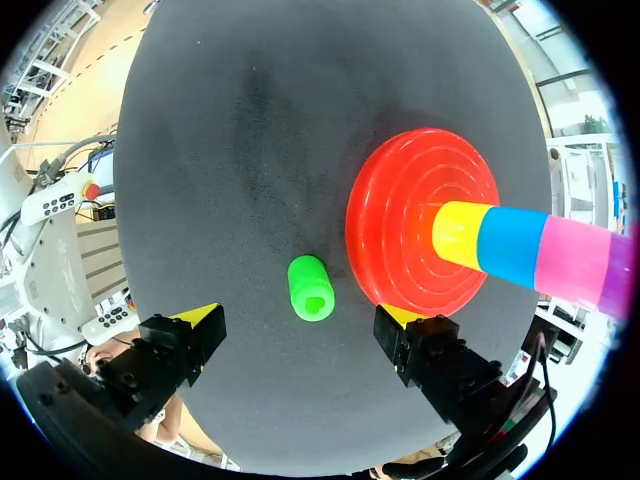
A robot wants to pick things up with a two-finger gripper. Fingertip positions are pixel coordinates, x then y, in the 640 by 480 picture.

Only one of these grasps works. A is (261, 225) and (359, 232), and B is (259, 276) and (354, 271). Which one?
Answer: B

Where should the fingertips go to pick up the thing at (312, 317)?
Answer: [[275, 288], [341, 273]]

